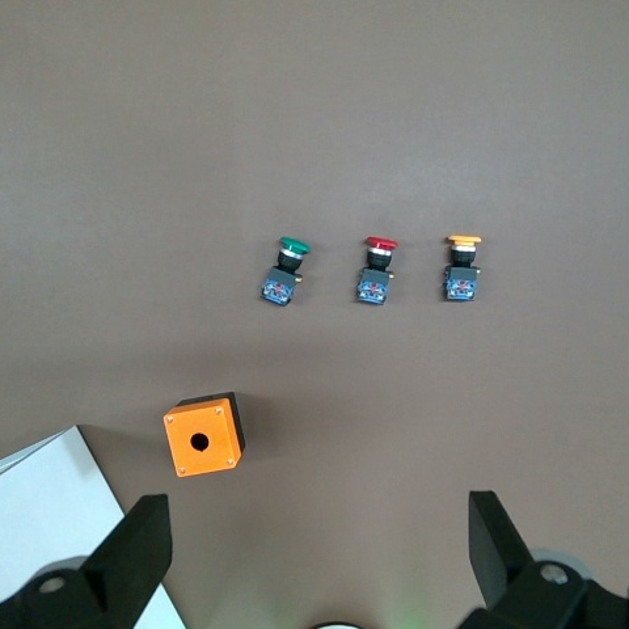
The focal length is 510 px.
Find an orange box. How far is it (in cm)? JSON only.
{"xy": [202, 426], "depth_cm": 59.7}
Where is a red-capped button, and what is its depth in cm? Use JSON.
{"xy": [383, 243], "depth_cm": 60.9}
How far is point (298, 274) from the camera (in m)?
0.635
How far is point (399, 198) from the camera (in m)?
0.626
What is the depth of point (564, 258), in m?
0.637
